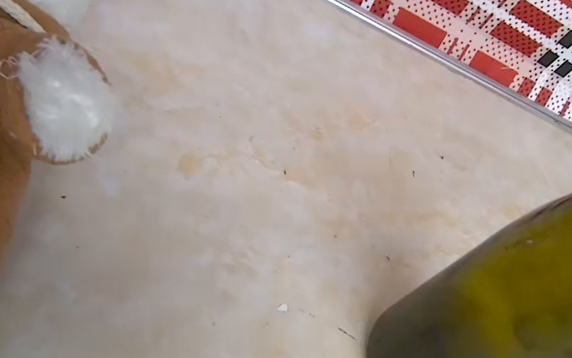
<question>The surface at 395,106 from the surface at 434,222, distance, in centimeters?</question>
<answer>roughly 12.0 cm</answer>
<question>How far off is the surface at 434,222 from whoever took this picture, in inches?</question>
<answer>roughly 16.6 in</answer>
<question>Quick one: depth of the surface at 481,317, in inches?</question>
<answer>roughly 9.3 in</answer>
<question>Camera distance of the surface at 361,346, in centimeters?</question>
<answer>roughly 33.1 cm</answer>
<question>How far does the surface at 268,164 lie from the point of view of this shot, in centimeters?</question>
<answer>roughly 38.2 cm</answer>
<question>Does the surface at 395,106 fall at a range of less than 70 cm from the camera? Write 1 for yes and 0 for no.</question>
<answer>1</answer>
